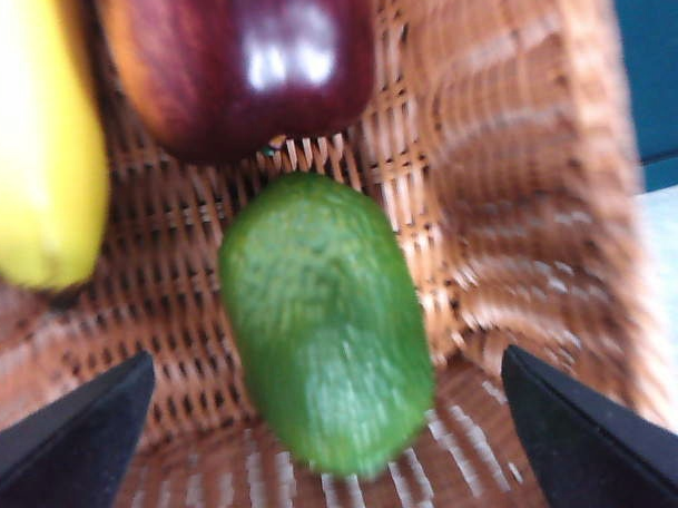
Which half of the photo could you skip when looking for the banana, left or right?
Right.

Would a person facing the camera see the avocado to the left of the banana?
Yes.

